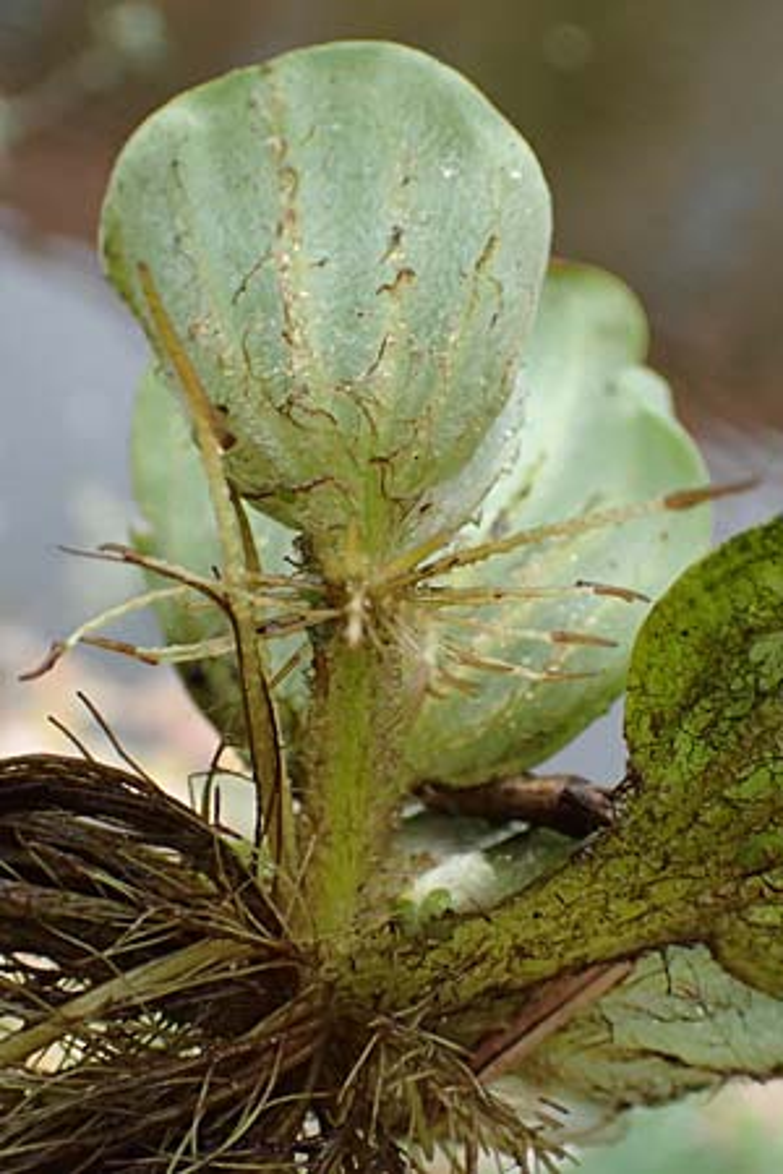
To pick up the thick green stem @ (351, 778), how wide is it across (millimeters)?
5 mm
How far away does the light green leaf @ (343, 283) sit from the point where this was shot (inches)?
6.6 in
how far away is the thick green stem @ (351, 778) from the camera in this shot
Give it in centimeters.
17.5 cm
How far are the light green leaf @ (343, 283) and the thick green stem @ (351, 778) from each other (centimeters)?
2.8 cm
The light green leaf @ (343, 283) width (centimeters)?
2.2 cm
